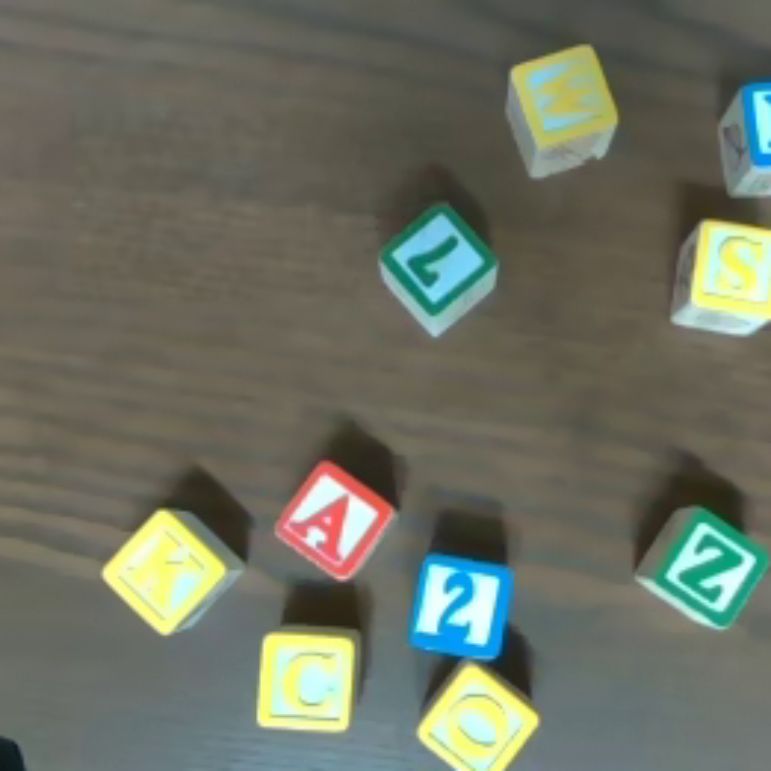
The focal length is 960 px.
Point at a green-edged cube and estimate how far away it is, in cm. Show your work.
Position in the image: (438, 264)
Opposite edges: (404, 230), (471, 305)
Size in the image = √((471 - 404)² + (305 - 230)²) = 101 px
Real size ≈ 3.4 cm
Distance from the camera = focal length · real size / size in the image = 960 · 3.4 / 101 = 32.3 cm
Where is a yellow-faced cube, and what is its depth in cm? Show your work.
Position in the image: (480, 725)
Opposite edges: (449, 761), (506, 685)
Size in the image = √((506 - 449)² + (761 - 685)²) = 95 px
Real size ≈ 3.0 cm
Distance from the camera = focal length · real size / size in the image = 960 · 3.0 / 95 = 30.3 cm
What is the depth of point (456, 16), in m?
0.361
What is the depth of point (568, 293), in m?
0.352
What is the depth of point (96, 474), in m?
0.345
